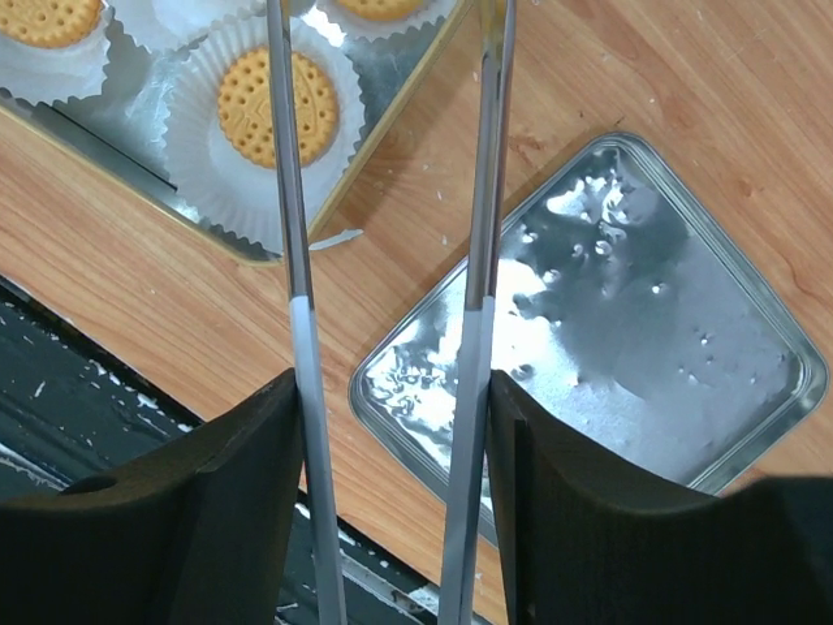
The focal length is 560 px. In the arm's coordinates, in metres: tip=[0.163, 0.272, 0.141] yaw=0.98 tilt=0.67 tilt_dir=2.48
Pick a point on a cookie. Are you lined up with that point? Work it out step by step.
Cookie: pixel (245, 111)
Where the gripper would land, going straight down: (390, 299)
Error right in the picture ≈ -0.060 m
Error up in the picture ≈ 0.082 m
Picture right, in the arm's axes = (cos(yaw), sin(yaw)) = (cos(0.98), sin(0.98)) = (0.557, 0.830)
Picture up, in the arm's axes = (-sin(yaw), cos(yaw)) = (-0.830, 0.557)
Move = error right × picture right + error up × picture up = -0.060 × (0.557, 0.830) + 0.082 × (-0.830, 0.557) = (-0.101, -0.004) m
Goal = tip + move = (0.163, 0.272) + (-0.101, -0.004) = (0.062, 0.268) m
Length of the move = √((-0.101)² + (-0.004)²) = 0.101 m
Lined up (within 0.02 m)? 0.101 ≥ 0.02, so no
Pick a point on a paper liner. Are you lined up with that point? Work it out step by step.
Paper liner: pixel (44, 74)
Where the gripper would land, going straight down: (390, 299)
Error right in the picture ≈ -0.134 m
Error up in the picture ≈ 0.094 m
Picture right, in the arm's axes = (cos(yaw), sin(yaw)) = (cos(0.98), sin(0.98)) = (0.557, 0.830)
Picture up, in the arm's axes = (-sin(yaw), cos(yaw)) = (-0.830, 0.557)
Move = error right × picture right + error up × picture up = -0.134 × (0.557, 0.830) + 0.094 × (-0.830, 0.557) = (-0.153, -0.059) m
Goal = tip + move = (0.163, 0.272) + (-0.153, -0.059) = (0.010, 0.213) m
Length of the move = √((-0.153)² + (-0.059)²) = 0.164 m
Lined up (within 0.02 m)? 0.164 ≥ 0.02, so no
